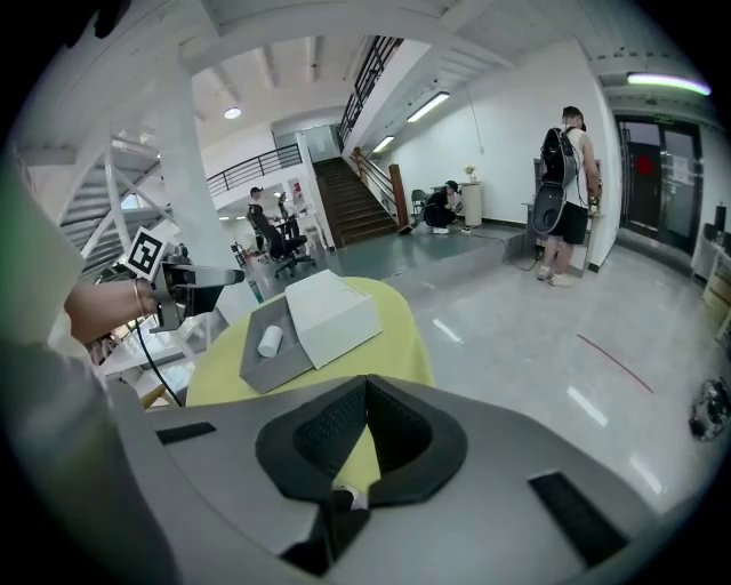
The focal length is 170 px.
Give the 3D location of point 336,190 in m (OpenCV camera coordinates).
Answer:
(-0.885, -2.692, 4.222)

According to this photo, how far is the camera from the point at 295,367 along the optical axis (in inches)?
10.32

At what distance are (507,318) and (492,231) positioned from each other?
5.492 ft

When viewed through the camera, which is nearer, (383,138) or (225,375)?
(225,375)

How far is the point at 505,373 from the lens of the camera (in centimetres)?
80.3

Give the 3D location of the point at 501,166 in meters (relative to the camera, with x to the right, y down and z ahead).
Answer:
(2.055, -1.925, 1.931)

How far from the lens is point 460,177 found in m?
2.773

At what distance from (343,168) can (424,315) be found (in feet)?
18.629

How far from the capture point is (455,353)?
41.12 inches

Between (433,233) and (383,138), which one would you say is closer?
(433,233)

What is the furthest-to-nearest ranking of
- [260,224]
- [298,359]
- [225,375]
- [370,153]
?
[370,153] > [260,224] > [225,375] > [298,359]

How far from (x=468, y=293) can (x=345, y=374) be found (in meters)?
1.643

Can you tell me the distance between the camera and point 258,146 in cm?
474.2

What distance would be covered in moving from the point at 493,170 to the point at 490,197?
1.471 feet

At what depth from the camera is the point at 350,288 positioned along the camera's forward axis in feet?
1.159

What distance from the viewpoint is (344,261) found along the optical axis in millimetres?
2377

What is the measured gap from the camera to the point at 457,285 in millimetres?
1720

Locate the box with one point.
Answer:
[257, 365]
